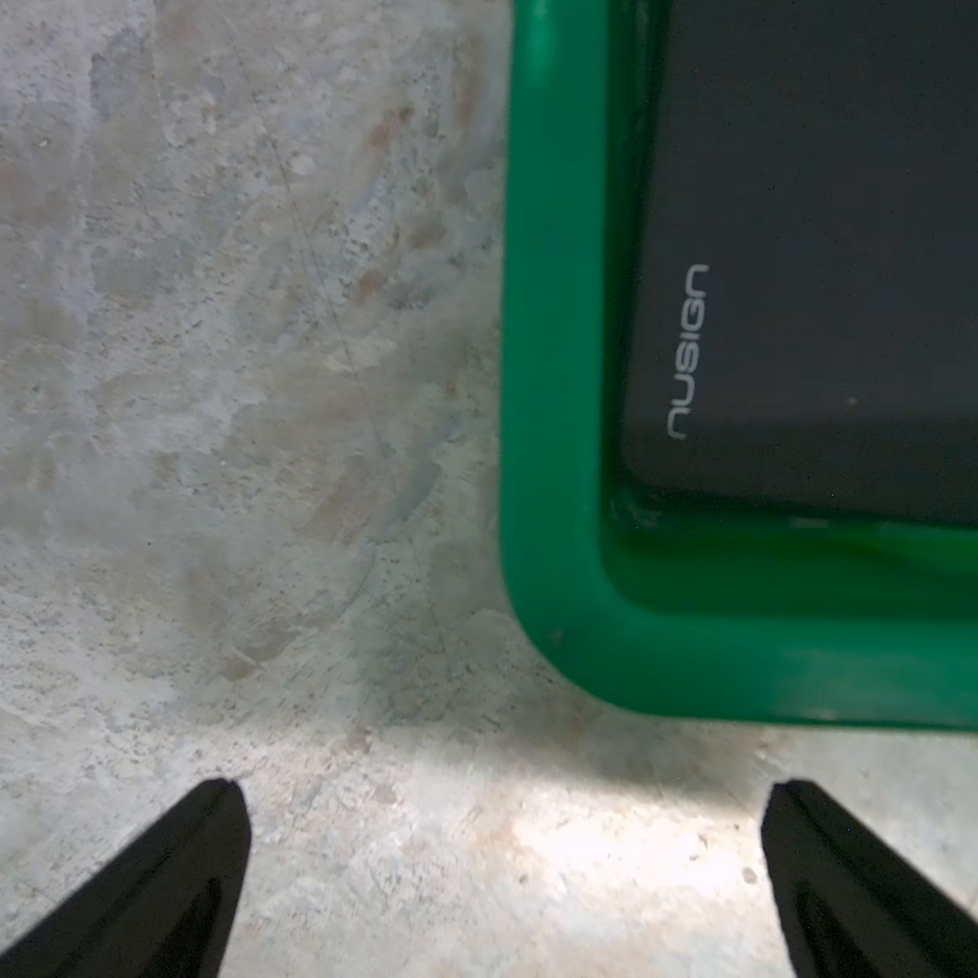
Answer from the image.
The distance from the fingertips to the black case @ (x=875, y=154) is 12.3 cm.
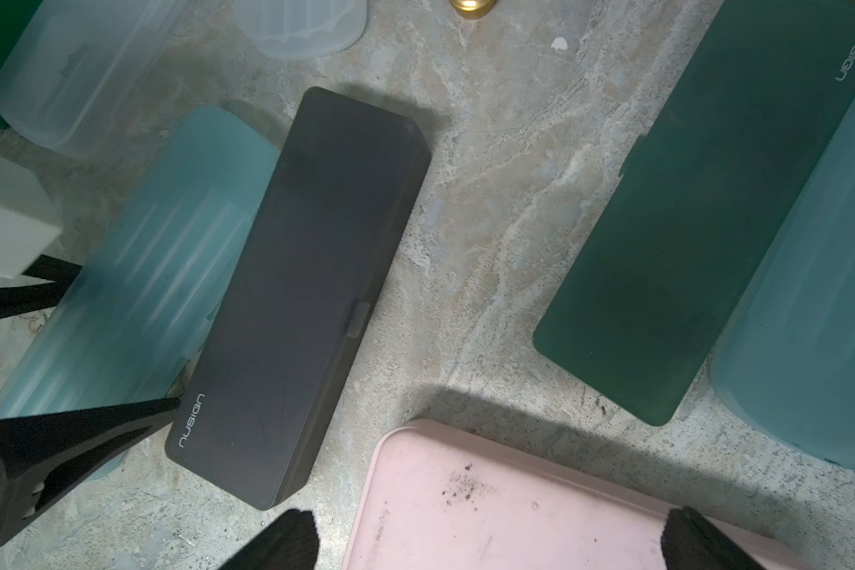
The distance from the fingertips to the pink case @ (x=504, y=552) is 7.5 cm.
